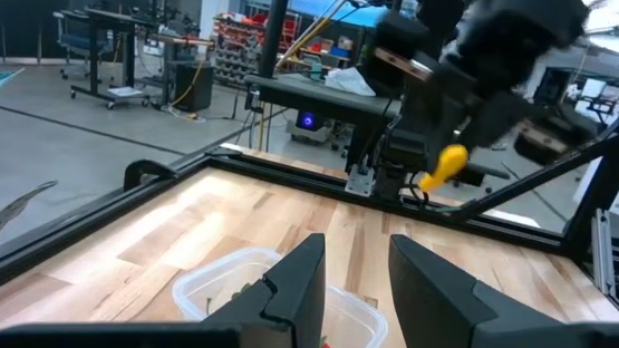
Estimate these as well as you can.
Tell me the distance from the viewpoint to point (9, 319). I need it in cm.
around 31.2 cm
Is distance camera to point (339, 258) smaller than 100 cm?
yes
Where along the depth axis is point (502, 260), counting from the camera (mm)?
around 597 mm
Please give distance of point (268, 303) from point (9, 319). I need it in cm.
around 36.5 cm
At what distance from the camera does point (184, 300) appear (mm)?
around 297 mm
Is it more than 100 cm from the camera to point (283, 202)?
no
